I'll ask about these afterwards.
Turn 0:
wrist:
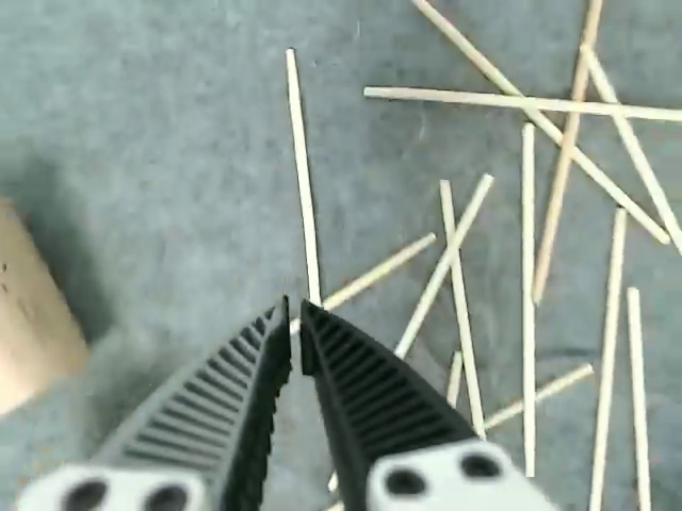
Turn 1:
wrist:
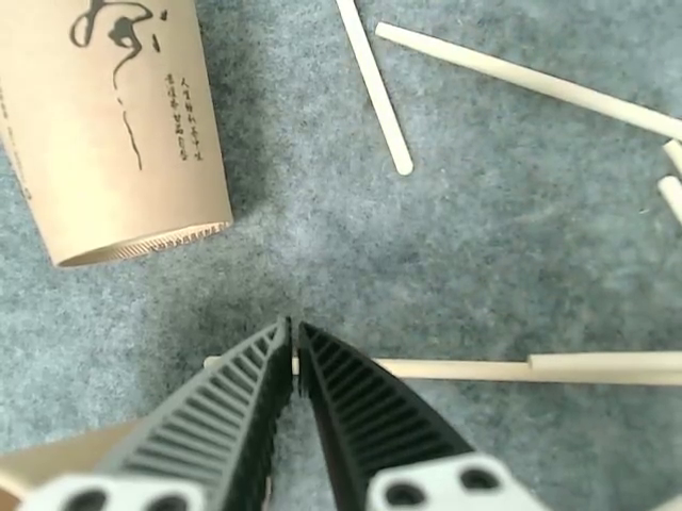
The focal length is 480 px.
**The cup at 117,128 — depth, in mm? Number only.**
113

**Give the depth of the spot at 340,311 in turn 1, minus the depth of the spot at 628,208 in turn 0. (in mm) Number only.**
-95

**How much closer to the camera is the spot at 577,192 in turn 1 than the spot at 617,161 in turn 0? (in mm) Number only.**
102

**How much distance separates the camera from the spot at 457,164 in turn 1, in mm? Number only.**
151

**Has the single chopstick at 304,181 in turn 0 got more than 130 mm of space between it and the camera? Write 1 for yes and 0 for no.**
1

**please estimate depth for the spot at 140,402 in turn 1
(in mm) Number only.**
161

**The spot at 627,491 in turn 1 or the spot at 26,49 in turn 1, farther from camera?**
spot at 627,491 in turn 1

